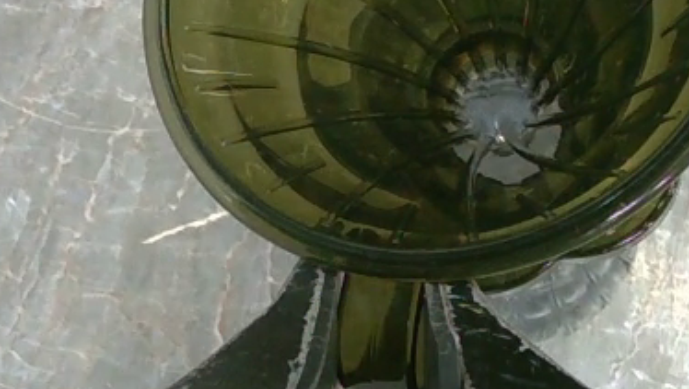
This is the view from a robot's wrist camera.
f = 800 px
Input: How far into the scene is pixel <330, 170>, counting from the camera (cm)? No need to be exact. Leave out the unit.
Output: 16
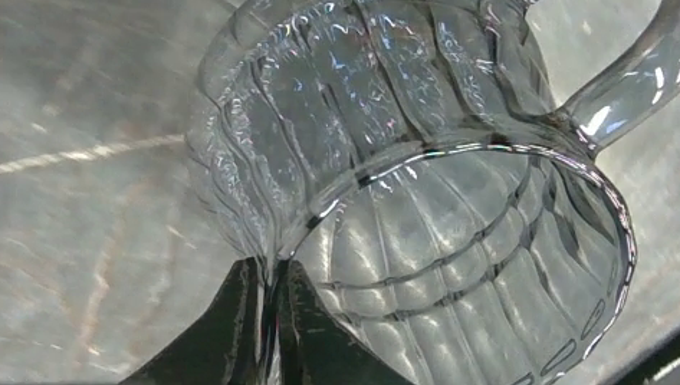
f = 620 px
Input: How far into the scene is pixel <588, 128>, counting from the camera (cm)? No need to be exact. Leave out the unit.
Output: 13
